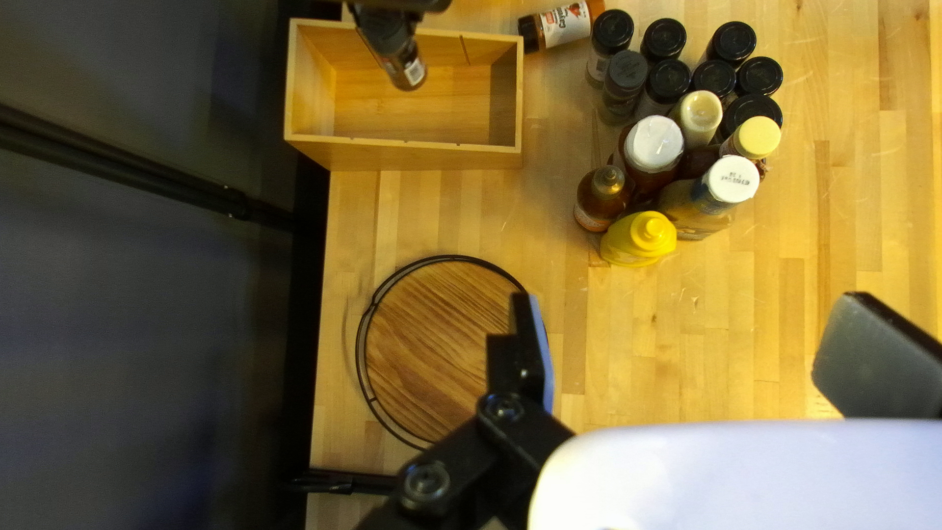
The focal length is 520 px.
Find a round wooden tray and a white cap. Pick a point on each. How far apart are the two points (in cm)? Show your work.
Round wooden tray: pixel (439, 306), depth ≈ 65.4 cm
White cap: pixel (652, 147), depth ≈ 51.1 cm
Difference in the image plane ≈ 27.5 cm
Depth difference = 65.4 - 51.1 = 14.3 cm
Straight-line distance = √(difference in the image plane² + depth difference²) = √(27.5² + 14.3²) = 31.0 cm
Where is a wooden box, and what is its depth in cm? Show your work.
Position in the image: (364, 125)
Opposite edges: (287, 93), (521, 106)
Size in the image = √((521 - 287)² + (106 - 93)²) = 234 px
True size ≈ 29.2 cm
Depth = focal length · true size / size in the image = 520 · 29.2 / 234 = 64.9 cm
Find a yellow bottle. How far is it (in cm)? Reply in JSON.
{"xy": [639, 238], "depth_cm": 51.7}
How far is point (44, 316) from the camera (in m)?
0.49
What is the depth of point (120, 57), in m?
0.57
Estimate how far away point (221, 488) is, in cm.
73.5
